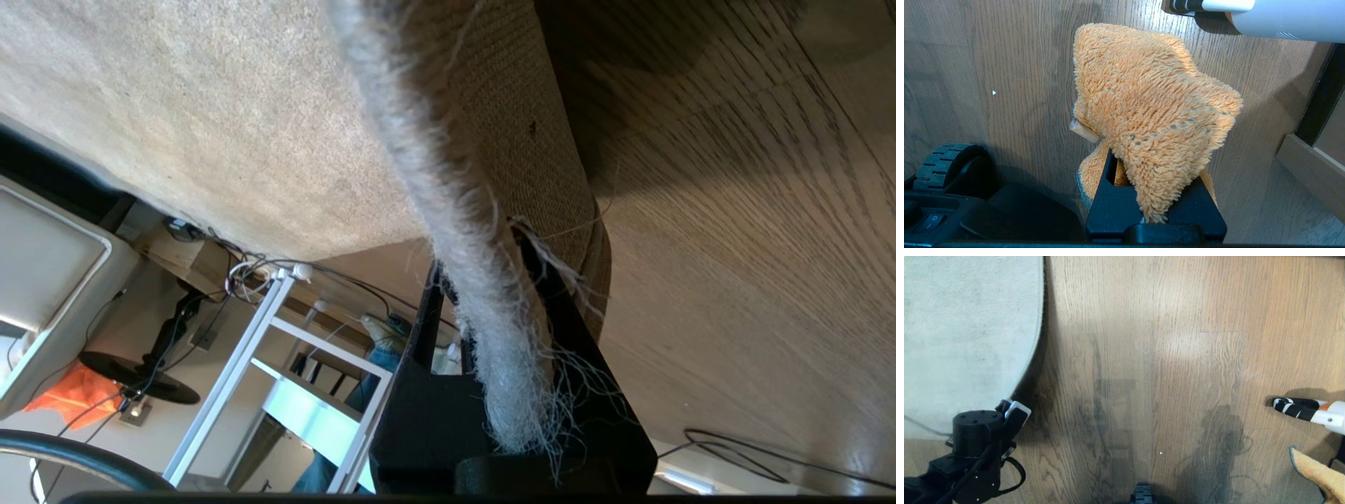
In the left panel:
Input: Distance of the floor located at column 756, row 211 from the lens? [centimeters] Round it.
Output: Roughly 27 centimeters.
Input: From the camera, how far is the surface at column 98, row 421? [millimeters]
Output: Roughly 1717 millimeters.
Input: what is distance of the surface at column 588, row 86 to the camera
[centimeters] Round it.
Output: Roughly 23 centimeters from the viewpoint.
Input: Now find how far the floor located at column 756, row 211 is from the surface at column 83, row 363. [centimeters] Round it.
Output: My estimate is 202 centimeters.
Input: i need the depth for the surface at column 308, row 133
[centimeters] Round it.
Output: It's roughly 42 centimeters from the lens.
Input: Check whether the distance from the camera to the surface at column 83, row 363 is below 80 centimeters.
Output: No.
